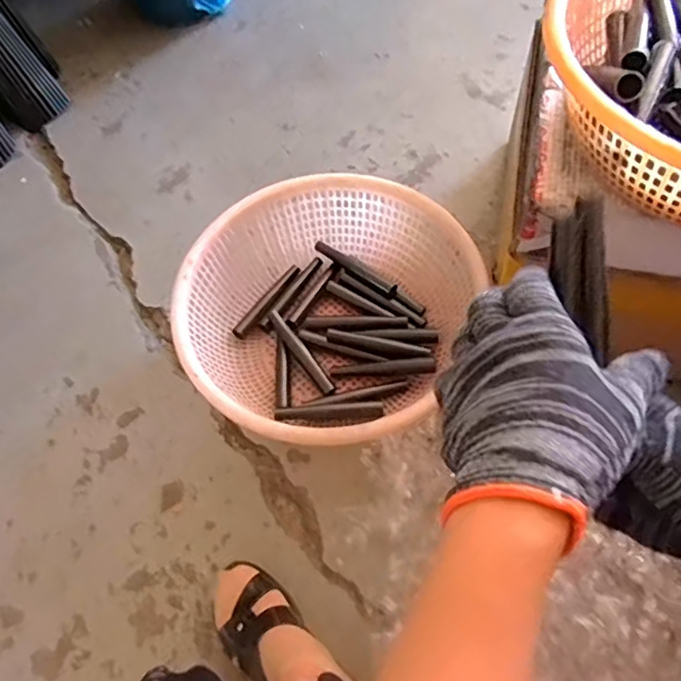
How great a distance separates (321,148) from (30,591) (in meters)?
0.815

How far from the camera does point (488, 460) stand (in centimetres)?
23.8

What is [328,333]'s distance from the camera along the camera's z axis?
0.844 m

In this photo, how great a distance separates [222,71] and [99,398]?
722 mm

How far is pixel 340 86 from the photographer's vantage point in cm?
114.4

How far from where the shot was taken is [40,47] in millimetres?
1117

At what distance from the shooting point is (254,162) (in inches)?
41.30

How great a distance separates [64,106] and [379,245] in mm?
712

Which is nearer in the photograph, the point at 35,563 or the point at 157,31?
the point at 35,563

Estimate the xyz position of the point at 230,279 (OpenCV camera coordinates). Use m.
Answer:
(-0.161, -0.089, 0.859)

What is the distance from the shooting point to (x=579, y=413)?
0.239 m

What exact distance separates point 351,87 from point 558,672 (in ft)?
3.325

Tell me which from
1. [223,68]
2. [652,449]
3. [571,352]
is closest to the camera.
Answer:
[571,352]

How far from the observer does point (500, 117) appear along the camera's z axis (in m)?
1.074

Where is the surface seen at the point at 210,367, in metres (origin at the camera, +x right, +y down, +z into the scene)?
(-0.166, 0.034, 0.752)

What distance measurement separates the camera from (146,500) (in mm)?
765

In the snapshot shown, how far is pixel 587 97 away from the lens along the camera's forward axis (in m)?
0.491

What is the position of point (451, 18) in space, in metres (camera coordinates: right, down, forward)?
(0.230, -0.668, 1.223)

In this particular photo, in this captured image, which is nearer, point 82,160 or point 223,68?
point 82,160

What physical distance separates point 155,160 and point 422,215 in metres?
0.531

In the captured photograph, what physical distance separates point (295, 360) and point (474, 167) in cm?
47.2

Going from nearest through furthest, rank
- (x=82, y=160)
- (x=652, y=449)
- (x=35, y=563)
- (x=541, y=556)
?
1. (x=541, y=556)
2. (x=652, y=449)
3. (x=35, y=563)
4. (x=82, y=160)
